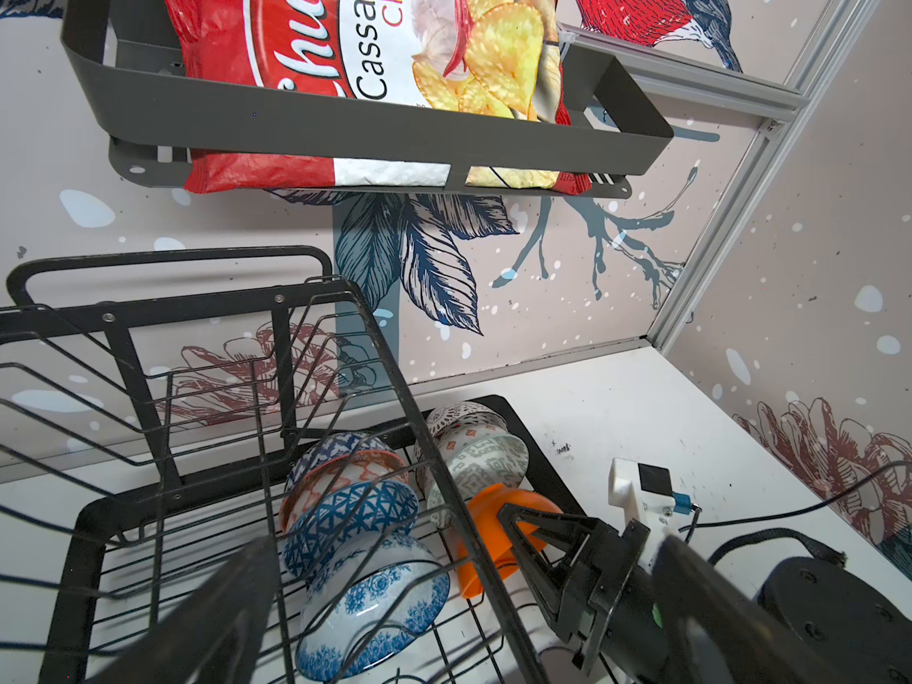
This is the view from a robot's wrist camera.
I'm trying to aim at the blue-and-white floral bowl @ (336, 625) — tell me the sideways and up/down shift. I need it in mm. 81 mm to the left, 189 mm down
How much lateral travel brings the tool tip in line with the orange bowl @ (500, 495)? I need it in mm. 38 mm to the right
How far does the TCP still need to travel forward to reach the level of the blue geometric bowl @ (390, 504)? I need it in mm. 166 mm
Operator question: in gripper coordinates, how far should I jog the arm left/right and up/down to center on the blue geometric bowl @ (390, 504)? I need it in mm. 57 mm to the left, 174 mm down
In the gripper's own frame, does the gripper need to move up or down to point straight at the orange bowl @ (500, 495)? down
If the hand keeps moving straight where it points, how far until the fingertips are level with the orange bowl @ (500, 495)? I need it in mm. 193 mm
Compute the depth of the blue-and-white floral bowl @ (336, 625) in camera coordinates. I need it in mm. 255 mm
